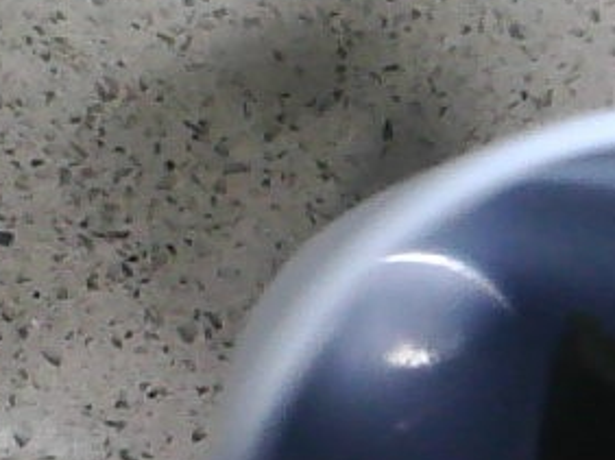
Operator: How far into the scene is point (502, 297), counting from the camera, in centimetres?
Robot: 18.5 centimetres.
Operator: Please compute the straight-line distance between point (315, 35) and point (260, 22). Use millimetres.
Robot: 10 millimetres.
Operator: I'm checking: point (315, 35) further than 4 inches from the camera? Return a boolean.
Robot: True
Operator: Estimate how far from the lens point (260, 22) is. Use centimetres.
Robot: 18.6 centimetres.
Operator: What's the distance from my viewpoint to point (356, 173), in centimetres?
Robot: 18.8 centimetres.
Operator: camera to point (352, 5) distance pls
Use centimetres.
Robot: 18.8 centimetres.
